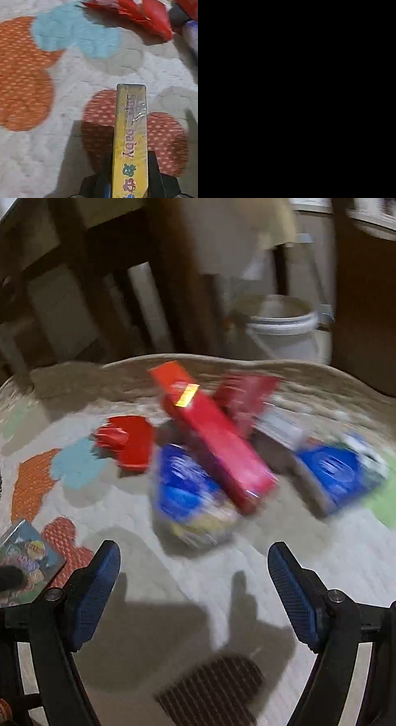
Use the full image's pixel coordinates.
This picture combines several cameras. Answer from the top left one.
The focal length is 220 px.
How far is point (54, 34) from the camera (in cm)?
18.8
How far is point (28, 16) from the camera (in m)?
0.19
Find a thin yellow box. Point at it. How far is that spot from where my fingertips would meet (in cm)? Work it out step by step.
Where the fingertips would meet: pixel (129, 158), depth ≈ 13.1 cm
Thin yellow box: pixel (130, 149), depth ≈ 9.7 cm
Ahead = object depth - fingertip depth = 9.7 - 13.1 = -3.4 cm
Right of the fingertips ≈ 0.1 cm
Down from the fingertips ≈ -1.3 cm
Straight-line distance = √(ahead² + right² + down²) = √((-3.4)² + 0.1² + (-1.3)²) = 3.6 cm
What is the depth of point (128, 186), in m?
0.09
